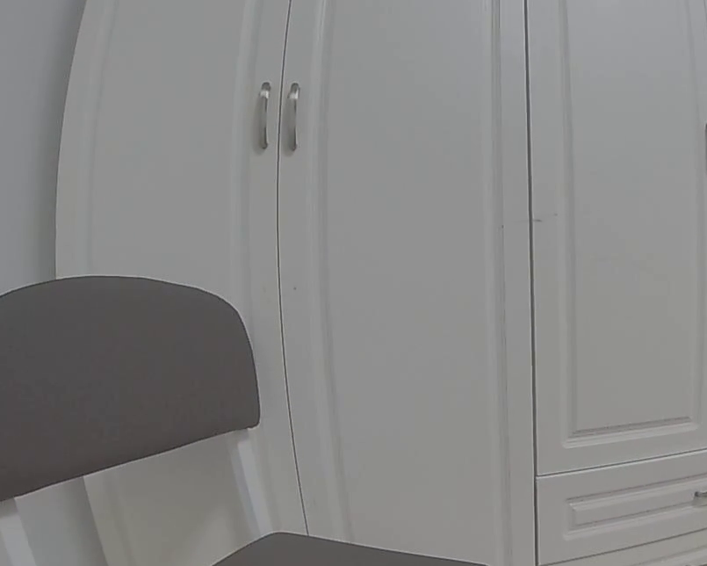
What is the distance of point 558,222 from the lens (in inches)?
27.76

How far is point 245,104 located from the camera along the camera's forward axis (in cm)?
75.3

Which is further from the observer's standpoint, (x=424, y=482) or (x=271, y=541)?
(x=424, y=482)

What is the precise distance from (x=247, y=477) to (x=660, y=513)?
752 millimetres

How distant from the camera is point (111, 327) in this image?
525 mm

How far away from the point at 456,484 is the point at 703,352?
0.534 m

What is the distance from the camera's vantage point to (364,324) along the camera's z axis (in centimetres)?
72.3

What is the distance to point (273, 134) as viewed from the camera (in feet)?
2.445

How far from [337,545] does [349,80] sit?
0.691 m

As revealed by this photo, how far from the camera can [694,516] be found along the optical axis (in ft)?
2.121

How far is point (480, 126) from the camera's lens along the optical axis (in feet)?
2.370

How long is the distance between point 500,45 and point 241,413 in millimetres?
709

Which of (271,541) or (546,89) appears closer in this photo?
(271,541)

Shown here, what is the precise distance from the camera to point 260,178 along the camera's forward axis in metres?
0.745

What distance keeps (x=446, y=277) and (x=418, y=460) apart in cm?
30.2

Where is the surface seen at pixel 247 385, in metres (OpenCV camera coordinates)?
(-0.156, 0.140, 0.667)

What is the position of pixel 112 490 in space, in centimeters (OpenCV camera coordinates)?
(-43.6, 32.6, 74.1)

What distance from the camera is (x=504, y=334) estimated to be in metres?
0.704

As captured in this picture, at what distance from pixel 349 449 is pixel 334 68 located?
60.9cm

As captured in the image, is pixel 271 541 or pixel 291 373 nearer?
pixel 271 541

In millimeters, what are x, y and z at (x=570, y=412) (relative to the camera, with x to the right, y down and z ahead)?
(359, 217, 689)
